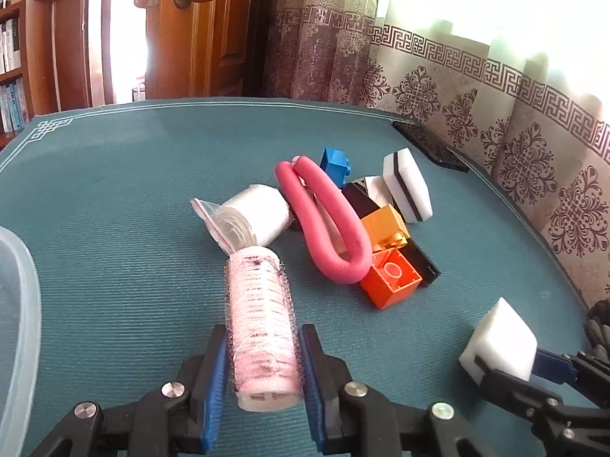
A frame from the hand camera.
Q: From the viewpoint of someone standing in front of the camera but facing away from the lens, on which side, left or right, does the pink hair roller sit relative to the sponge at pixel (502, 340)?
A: left
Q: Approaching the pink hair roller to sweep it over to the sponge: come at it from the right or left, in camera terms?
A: left
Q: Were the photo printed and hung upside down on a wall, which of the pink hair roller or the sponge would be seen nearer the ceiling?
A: the sponge
